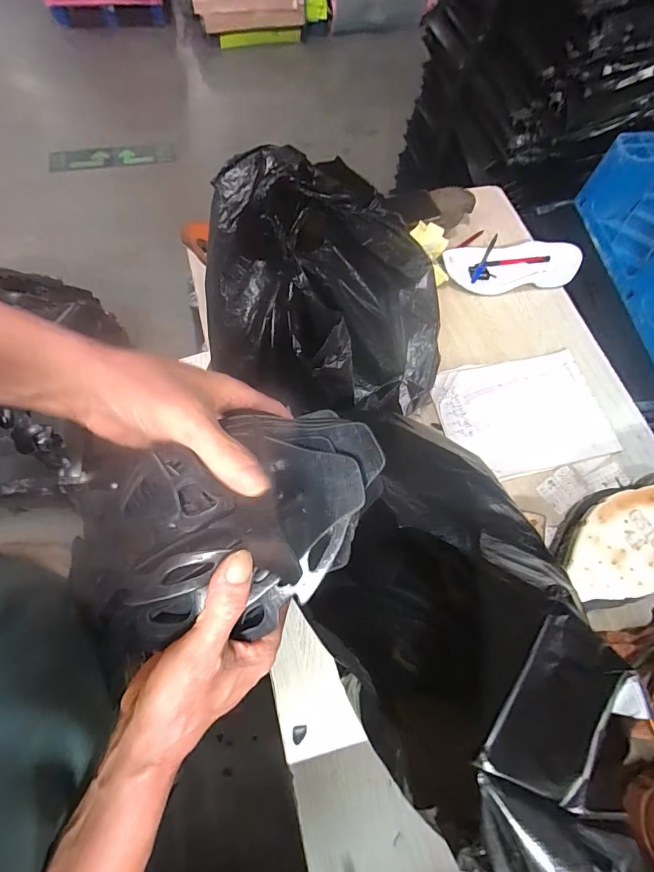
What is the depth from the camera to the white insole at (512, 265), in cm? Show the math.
Edges: (446, 273), (583, 258)
True size across the line of sight ≈ 25.7 cm
Size in pixels = √((583 − 446)² + (273 − 258)²) = 138 px
Focal length ≈ 400 px
Distance from the camera = focal length × true size ÷ size in pixels = 400 × 25.7 ÷ 138 = 74.5 cm
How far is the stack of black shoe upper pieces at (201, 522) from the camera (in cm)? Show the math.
Edges: (75, 593), (384, 455)
True size across the line of sight ≈ 20.8 cm
Size in pixels = √((384 − 75)² + (593 − 455)²) = 338 px
Distance from the camera = focal length × true size ÷ size in pixels = 400 × 20.8 ÷ 338 = 24.6 cm
